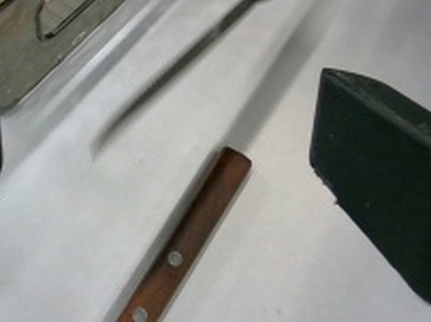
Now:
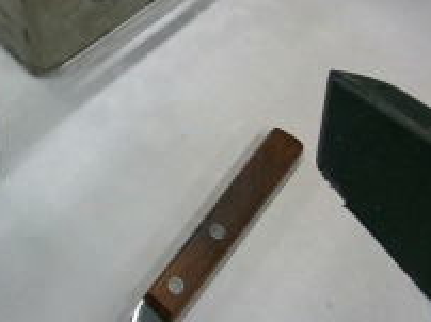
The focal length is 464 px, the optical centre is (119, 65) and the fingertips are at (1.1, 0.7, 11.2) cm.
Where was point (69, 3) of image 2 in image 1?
[16, 49]
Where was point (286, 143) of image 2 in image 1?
[236, 162]
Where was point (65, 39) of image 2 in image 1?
[18, 78]
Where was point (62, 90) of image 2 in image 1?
[22, 127]
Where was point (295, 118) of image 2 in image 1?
[245, 132]
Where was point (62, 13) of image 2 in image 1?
[11, 59]
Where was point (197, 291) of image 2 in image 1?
[159, 316]
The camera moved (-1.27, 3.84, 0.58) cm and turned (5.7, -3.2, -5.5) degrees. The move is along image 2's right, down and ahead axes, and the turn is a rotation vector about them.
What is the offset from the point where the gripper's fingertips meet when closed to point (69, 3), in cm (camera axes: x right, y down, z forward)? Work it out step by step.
In image 1: (16, 49)
Lens distortion: small
With the camera's turn undone = (16, 49) rotated by (-5.7, 3.2, 5.5) degrees = (43, 87)
Shift in y = 87 - 3 = 84 px
Pixels from centre = 87 - 65 = 22 px
Depth = (focal length × move down - pixels from centre × move ahead) / shift = (464 × 3.84 - 22 × 0.58) / 84 = (1781.76 - 12.76) / 84 = 1769 / 84 = 21.1 cm
Right of the camera = (x - centre x) × depth / focal length = (69 - 119) × 21.1 / 464 = -2.3 cm
Down from the camera = (y - centre y) × depth / focal length = (3 - 65) × 21.1 / 464 = -2.8 cm
Offset = (right, down, depth) - fingertips = (-2.3, -2.8, 21.1) - (1.1, 0.7, 11.2) = (-3.4, -3.5, 9.9) cm
Between the fingers? no
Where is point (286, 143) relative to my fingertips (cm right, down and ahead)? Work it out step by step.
In image 1: (236, 162)
Lens distortion: small
With the camera's turn undone = (236, 162) rotated by (-5.7, 3.2, 5.5) degrees = (255, 226)
Shift in y = 226 - 143 = 83 px
Pixels from centre = 226 - 65 = 161 px
Depth = (focal length × move down - pixels from centre × move ahead) / shift = (464 × 3.84 - 161 × 0.58) / 83 = (1781.76 - 93.38) / 83 = 1688.38 / 83 = 20.3 cm
Right of the camera = (x - centre x) × depth / focal length = (286 - 119) × 20.3 / 464 = 7.3 cm
Down from the camera = (y - centre y) × depth / focal length = (143 - 65) × 20.3 / 464 = 3.4 cm
Offset = (right, down, depth) - fingertips = (7.3, 3.4, 20.3) - (1.1, 0.7, 11.2) = (6.2, 2.7, 9.1) cm
Between the fingers? no
